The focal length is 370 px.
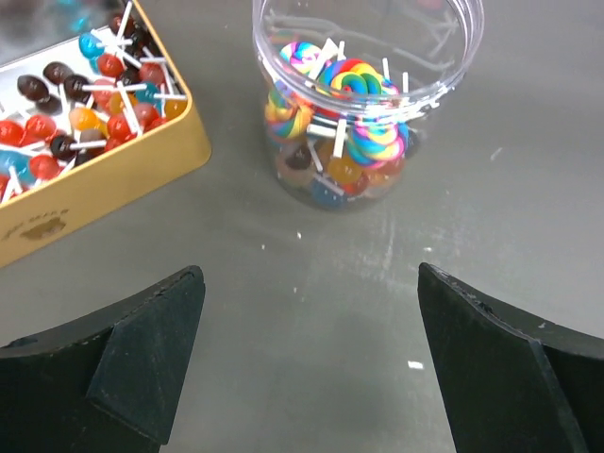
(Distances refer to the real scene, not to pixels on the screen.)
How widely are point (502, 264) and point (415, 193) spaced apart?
0.062 m

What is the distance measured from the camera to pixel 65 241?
0.199 m

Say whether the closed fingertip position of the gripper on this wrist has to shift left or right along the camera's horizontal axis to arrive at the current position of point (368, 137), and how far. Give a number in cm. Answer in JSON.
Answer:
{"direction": "right", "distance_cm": 2.5}

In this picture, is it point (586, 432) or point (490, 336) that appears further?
point (490, 336)

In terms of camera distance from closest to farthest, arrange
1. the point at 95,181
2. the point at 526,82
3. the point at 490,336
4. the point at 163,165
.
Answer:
the point at 490,336
the point at 95,181
the point at 163,165
the point at 526,82

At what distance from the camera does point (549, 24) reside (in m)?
0.261

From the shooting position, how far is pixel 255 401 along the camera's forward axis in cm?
17.8

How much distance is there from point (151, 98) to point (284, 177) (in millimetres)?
90

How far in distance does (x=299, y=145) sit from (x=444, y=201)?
9.9 cm

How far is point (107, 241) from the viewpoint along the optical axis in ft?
0.656

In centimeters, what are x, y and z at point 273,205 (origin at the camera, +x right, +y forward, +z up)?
(-1.9, 21.0, 1.2)

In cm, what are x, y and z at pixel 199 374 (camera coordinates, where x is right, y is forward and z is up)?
(-5.3, 18.1, -7.2)

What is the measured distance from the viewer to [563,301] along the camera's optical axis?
198mm

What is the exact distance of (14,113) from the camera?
0.679ft

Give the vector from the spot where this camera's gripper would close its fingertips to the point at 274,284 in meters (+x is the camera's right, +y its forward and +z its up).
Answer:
(-0.018, 0.047, -0.011)

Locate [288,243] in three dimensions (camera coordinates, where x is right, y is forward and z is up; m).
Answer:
(-0.010, 0.203, -0.009)

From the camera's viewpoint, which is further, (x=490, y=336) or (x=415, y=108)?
(x=415, y=108)

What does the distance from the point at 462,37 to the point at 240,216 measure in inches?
5.34

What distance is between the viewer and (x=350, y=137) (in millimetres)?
154

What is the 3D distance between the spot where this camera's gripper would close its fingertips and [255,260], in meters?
0.058

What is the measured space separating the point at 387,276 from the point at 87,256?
16.2 centimetres

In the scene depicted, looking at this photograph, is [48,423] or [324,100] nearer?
[48,423]

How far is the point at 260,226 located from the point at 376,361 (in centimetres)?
9.4

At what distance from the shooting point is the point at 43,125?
0.665 feet

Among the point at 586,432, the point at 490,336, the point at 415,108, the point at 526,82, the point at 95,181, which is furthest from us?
the point at 526,82

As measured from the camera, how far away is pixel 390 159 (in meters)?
0.158

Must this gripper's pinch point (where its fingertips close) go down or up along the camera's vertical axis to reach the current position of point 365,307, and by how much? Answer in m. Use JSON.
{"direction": "down", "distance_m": 0.023}
